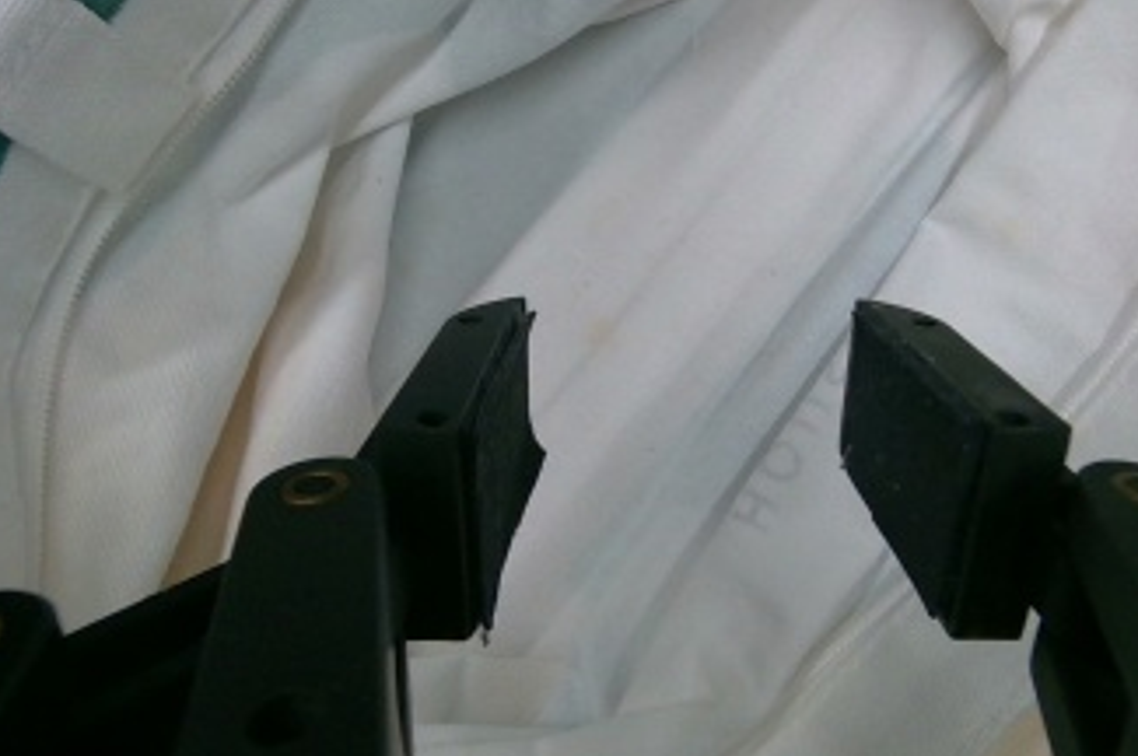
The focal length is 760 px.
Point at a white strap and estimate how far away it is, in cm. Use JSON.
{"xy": [15, 54], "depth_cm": 11.5}
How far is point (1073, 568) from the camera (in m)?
0.07
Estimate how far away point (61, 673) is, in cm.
6.1
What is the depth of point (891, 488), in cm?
9.6
